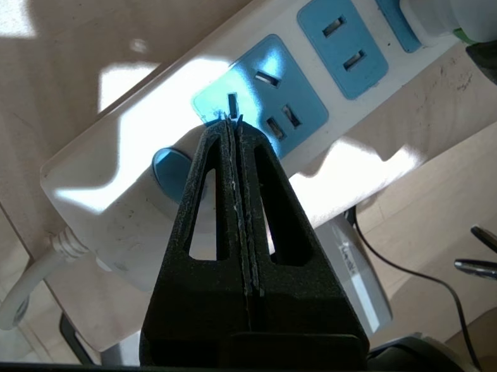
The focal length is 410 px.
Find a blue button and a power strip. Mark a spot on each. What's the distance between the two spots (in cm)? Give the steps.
Blue button: pixel (168, 170), depth ≈ 13.5 cm
Power strip: pixel (145, 126), depth ≈ 13.5 cm
Offset in the image plane ≈ 1.6 cm
Depth offset = 13.5 − 13.5 = 0.0 cm
Straight-line distance = √(offset in the image plane² + depth offset²) = √(1.6² + 0.0²) = 1.6 cm
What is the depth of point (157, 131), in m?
0.135
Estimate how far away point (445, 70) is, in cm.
19.4
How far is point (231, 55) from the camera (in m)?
0.134
